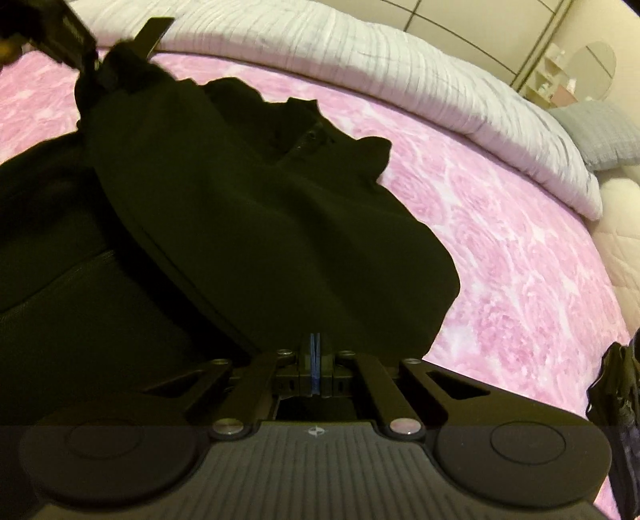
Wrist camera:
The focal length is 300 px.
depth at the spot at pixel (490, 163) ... 60.4 cm
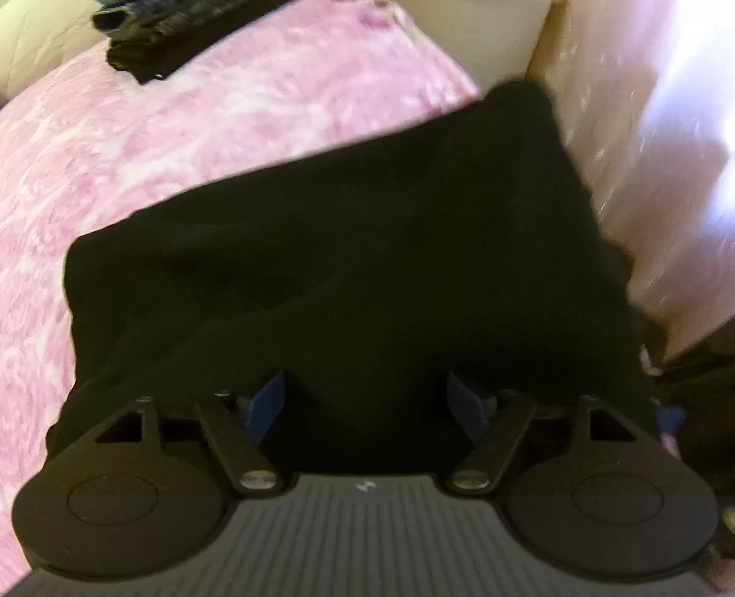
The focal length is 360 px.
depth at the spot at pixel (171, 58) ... 35.5 cm
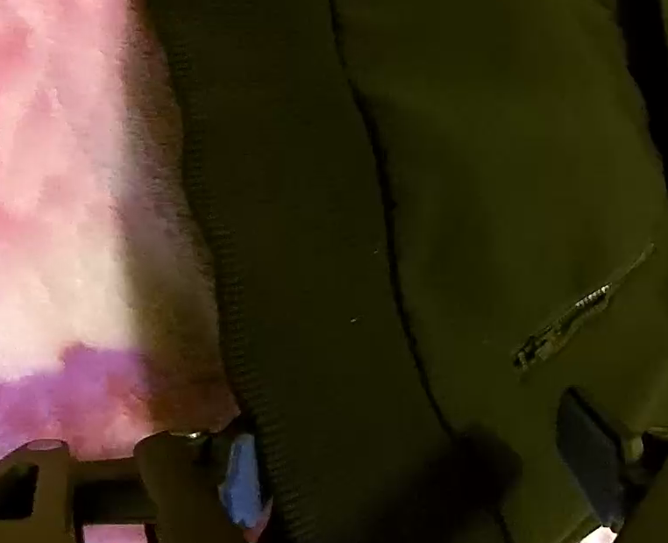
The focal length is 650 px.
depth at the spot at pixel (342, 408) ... 14.0 cm
